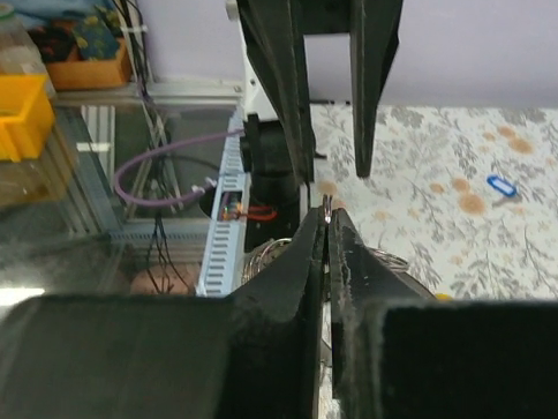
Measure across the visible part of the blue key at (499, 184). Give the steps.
Actual size ≈ 5.0 cm
Endpoints: (487, 176), (516, 195)
Size in the image = √((516 - 487)² + (195 - 176)²) = 35 px
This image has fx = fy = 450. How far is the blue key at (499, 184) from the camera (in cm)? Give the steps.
Distance from the camera = focal length · actual size / size in the image = 450 · 5.0 / 35 = 64.3 cm
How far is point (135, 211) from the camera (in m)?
0.61
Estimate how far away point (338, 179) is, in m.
0.68
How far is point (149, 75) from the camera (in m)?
0.82
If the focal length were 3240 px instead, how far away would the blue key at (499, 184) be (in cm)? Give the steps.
Distance from the camera = focal length · actual size / size in the image = 3240 · 5.0 / 35 = 462.9 cm
